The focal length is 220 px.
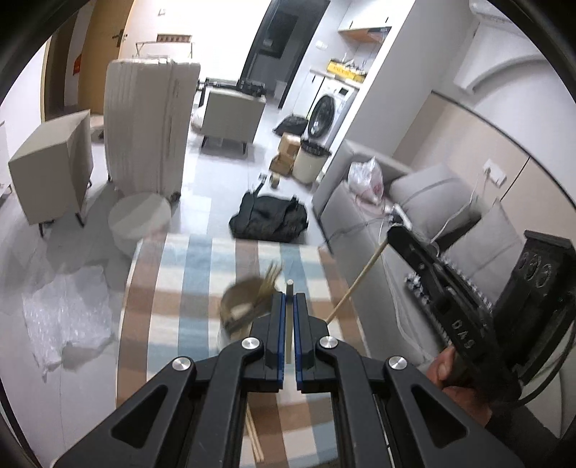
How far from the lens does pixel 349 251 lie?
101.0 centimetres

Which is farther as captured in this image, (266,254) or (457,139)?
(457,139)

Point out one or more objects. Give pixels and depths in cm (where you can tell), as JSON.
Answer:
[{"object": "grey sofa", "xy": [450, 216], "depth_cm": 89.6}, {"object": "big white suitcase", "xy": [151, 122], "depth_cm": 63.7}, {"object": "black bag", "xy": [270, 220], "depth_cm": 111.6}, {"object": "round holder", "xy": [245, 306], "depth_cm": 33.1}, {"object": "single chopstick", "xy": [289, 317]}, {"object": "counter", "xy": [173, 288], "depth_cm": 44.2}]

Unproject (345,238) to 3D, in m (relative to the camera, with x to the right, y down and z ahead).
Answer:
(0.281, -0.034, 1.054)

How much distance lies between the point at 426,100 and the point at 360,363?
205.1cm

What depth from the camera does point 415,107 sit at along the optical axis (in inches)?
52.08

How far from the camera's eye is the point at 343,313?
565 millimetres

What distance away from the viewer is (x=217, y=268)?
1.714 feet

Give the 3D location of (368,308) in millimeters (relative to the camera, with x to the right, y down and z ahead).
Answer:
(327, 255, 836)

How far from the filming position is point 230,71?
193.0 centimetres

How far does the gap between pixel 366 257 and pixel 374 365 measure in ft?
2.872

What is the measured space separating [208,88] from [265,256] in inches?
59.39

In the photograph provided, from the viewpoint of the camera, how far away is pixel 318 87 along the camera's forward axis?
7.248 ft

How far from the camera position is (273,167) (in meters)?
1.598

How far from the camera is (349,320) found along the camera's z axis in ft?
1.819

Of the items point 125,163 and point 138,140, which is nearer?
point 138,140

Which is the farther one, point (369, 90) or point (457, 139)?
point (369, 90)

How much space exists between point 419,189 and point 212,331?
1.155m
